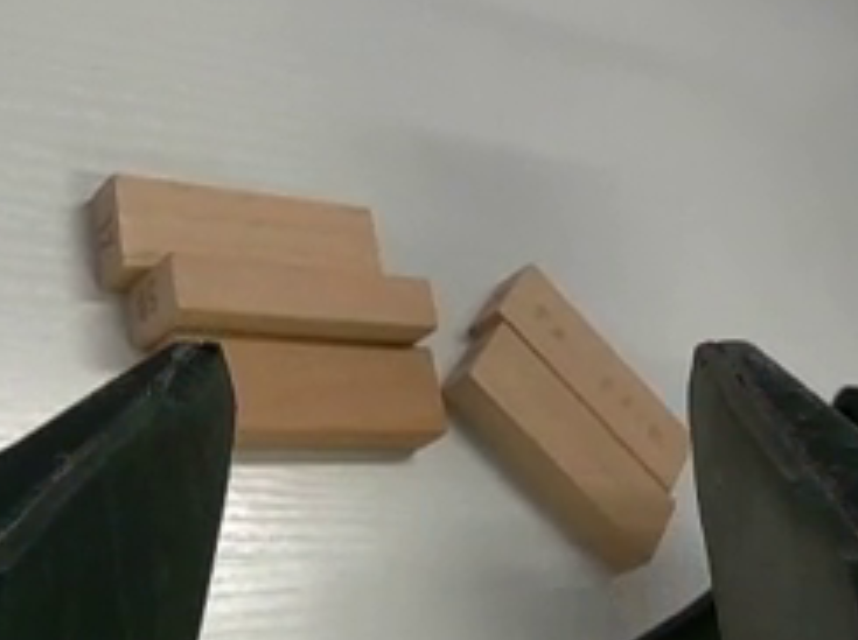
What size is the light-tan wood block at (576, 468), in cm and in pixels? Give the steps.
Physical span ≈ 7.5 cm
Edges: (467, 356), (653, 547)
Span in pixels = √((653 - 467)² + (547 - 356)²) = 267 px
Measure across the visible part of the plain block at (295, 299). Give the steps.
Physical span ≈ 7.8 cm
Edges: (127, 302), (432, 298)
Span in pixels = √((432 - 127)² + (302 - 298)²) = 305 px
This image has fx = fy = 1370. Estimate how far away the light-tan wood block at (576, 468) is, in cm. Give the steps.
Distance from the camera = focal length × physical span / span in pixels = 1370 × 7.5 / 267 = 38.5 cm
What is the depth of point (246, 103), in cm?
38.2
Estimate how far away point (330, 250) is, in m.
0.36
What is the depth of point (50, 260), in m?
0.32
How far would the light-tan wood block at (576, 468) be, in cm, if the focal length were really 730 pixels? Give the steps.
Distance from the camera = focal length × physical span / span in pixels = 730 × 7.5 / 267 = 20.5 cm
